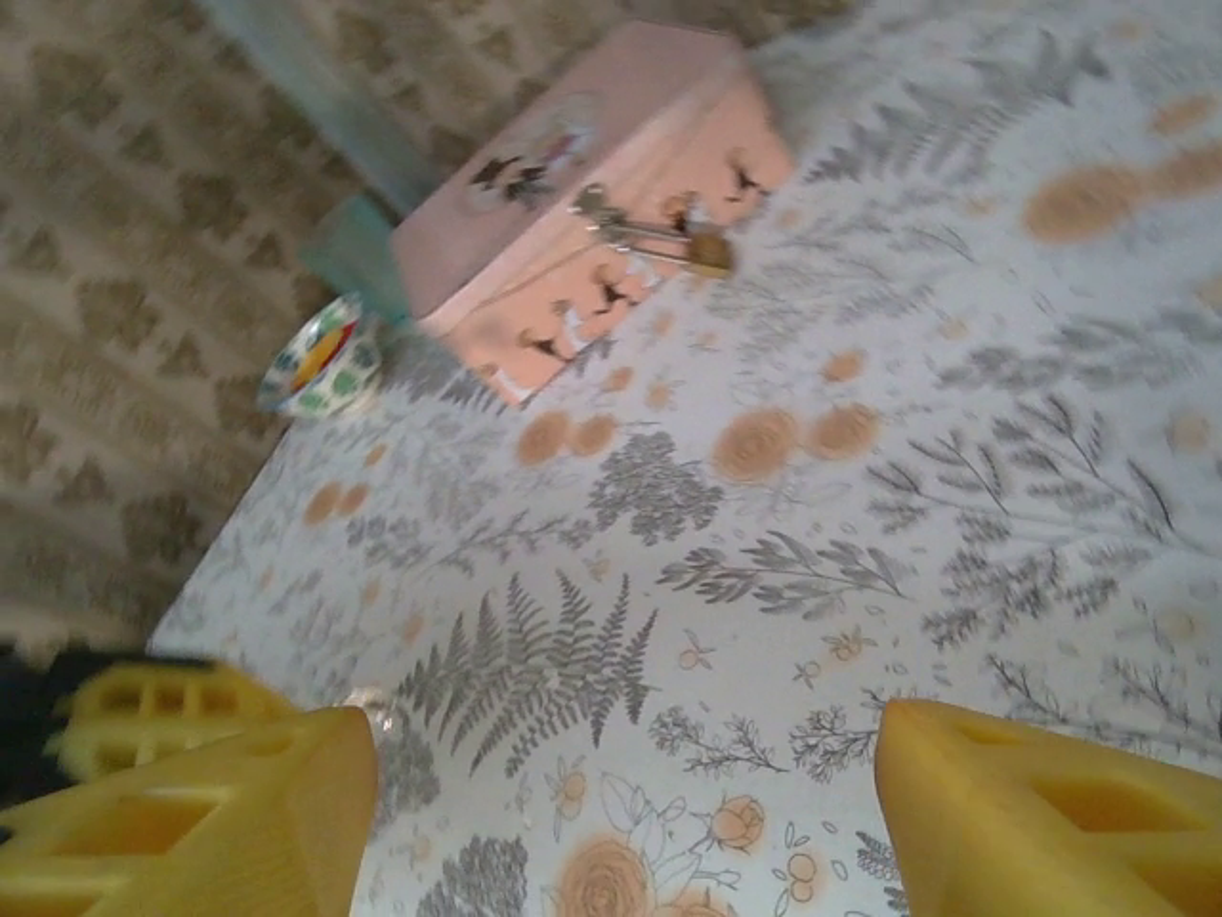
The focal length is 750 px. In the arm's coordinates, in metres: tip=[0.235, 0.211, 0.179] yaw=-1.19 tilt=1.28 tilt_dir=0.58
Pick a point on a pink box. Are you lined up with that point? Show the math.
Pink box: pixel (659, 115)
Spot straight below the gripper: below the picture
Gap right in the picture ≈ -0.016 m
Gap up in the picture ≈ 0.380 m
Picture right, in the arm's axes = (cos(yaw), sin(yaw)) = (cos(-1.19), sin(-1.19)) = (0.372, -0.928)
Picture up, in the arm's axes = (-sin(yaw), cos(yaw)) = (0.928, 0.372)
Move = gap right × picture right + gap up × picture up = -0.016 × (0.372, -0.928) + 0.380 × (0.928, 0.372) = (0.347, 0.156) m
Target = tip + move = (0.235, 0.211) + (0.347, 0.156) = (0.582, 0.367) m
Length of the move = √(0.347² + 0.156²) = 0.380 m
Lined up (within 0.02 m)? 0.380 ≥ 0.02, so no
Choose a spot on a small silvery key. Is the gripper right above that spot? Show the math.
Small silvery key: pixel (707, 256)
Spot straight below the gripper: below the picture
Gap right in the picture ≈ -0.029 m
Gap up in the picture ≈ 0.341 m
Picture right, in the arm's axes = (cos(yaw), sin(yaw)) = (cos(-1.19), sin(-1.19)) = (0.372, -0.928)
Picture up, in the arm's axes = (-sin(yaw), cos(yaw)) = (0.928, 0.372)
Move = gap right × picture right + gap up × picture up = -0.029 × (0.372, -0.928) + 0.341 × (0.928, 0.372) = (0.306, 0.154) m
Target = tip + move = (0.235, 0.211) + (0.306, 0.154) = (0.541, 0.365) m
Length of the move = √(0.306² + 0.154²) = 0.343 m
Lined up (within 0.02 m)? 0.343 ≥ 0.02, so no
